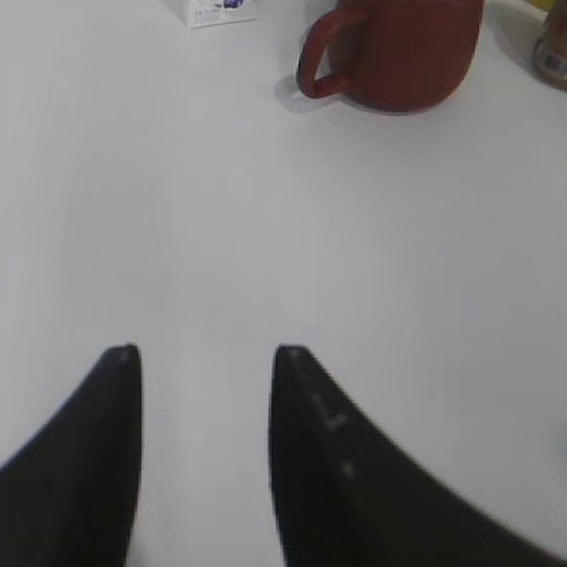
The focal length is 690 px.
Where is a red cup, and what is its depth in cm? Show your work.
Location: (400, 34)
Edge pixels: (335, 8), (478, 32)
Apparent size = √((478 - 335)² + (32 - 8)²) = 145 px
Actual size ≈ 8.5 cm
Depth = focal length × actual size / apparent size = 690 × 8.5 / 145 = 40.4 cm
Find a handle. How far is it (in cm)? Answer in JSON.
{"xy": [324, 31], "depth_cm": 40.7}
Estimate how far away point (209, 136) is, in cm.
43.3
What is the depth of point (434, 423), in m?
0.302
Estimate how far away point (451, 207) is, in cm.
38.6
